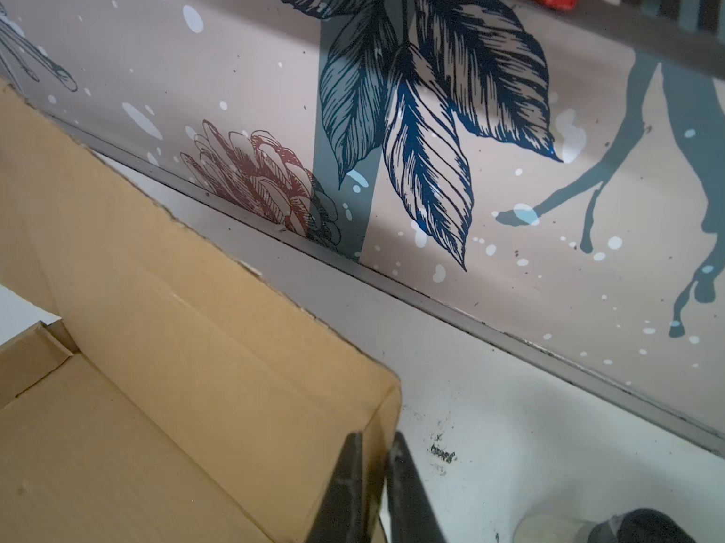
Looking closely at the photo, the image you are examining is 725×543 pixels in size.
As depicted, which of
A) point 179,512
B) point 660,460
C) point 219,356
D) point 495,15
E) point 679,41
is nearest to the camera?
point 679,41

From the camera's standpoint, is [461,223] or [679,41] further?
[461,223]

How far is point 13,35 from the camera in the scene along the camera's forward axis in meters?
0.466

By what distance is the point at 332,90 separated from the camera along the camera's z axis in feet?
1.089

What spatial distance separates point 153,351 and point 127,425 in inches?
5.62

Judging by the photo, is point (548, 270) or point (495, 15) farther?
point (548, 270)

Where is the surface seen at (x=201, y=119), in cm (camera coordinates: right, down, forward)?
(-21.3, -19.1, 42.8)

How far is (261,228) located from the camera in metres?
0.476

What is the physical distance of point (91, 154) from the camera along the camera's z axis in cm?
13.2

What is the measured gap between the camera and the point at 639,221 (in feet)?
0.934

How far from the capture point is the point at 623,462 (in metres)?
0.338

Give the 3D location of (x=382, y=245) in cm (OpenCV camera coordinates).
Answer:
(2.9, -3.4, 43.6)

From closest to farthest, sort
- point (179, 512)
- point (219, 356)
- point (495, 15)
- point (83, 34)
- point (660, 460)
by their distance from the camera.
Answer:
point (219, 356)
point (495, 15)
point (179, 512)
point (660, 460)
point (83, 34)

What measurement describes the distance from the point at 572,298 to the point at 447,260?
15.1 centimetres

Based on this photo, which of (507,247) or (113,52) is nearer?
(507,247)

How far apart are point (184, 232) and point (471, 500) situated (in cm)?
32.8

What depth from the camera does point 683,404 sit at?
39.1 cm

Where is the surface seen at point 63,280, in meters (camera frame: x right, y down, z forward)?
(-0.217, 0.006, 0.240)

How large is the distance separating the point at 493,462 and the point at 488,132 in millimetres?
307

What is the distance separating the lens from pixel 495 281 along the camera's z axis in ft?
1.307

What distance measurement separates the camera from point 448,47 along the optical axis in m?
0.264

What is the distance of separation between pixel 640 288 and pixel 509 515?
0.253 m

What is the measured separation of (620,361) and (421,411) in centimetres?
27.3
